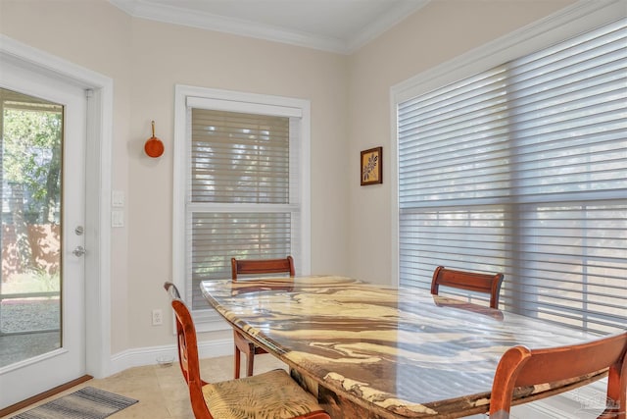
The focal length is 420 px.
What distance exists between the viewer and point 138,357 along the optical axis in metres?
3.10

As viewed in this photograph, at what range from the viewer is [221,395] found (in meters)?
1.39

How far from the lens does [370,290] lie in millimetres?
1908

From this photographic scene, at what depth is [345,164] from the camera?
13.0 feet

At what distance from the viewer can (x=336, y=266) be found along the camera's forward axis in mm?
3889

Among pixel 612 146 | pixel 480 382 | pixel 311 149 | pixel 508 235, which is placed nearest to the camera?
pixel 480 382

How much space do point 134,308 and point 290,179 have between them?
1662mm

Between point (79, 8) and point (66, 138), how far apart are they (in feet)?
2.81

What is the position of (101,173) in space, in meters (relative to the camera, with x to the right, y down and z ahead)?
(-1.47, -0.25, 2.88)

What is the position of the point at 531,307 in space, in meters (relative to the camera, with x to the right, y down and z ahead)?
(1.19, 0.54, 2.27)

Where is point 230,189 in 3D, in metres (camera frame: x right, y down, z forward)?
(-0.70, -0.17, 3.52)

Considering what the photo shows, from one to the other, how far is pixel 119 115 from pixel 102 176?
48 cm

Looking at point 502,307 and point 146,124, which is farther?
point 146,124

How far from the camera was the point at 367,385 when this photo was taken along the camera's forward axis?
2.67ft

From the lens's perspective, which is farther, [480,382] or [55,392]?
[55,392]

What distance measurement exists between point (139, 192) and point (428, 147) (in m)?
2.18

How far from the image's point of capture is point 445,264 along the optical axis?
2.87 m

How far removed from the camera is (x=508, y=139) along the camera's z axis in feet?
7.87

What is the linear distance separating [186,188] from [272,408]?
94.2 inches

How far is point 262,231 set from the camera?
3656 mm

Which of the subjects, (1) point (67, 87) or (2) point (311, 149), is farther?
(2) point (311, 149)

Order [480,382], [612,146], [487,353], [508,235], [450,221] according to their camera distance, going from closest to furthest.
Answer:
[480,382]
[487,353]
[612,146]
[508,235]
[450,221]

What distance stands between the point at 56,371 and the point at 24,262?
0.74 m
